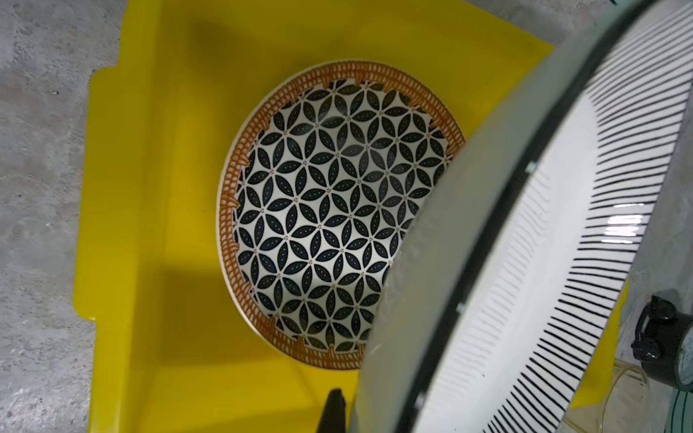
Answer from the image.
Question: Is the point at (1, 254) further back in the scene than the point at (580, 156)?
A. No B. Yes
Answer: B

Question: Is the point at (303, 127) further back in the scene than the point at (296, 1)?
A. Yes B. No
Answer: A

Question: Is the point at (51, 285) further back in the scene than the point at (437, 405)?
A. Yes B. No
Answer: A

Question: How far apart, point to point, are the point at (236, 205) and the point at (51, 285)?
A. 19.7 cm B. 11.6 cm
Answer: B

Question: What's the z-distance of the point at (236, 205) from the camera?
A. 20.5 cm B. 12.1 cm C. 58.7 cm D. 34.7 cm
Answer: A

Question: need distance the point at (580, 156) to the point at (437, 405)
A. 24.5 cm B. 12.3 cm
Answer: B

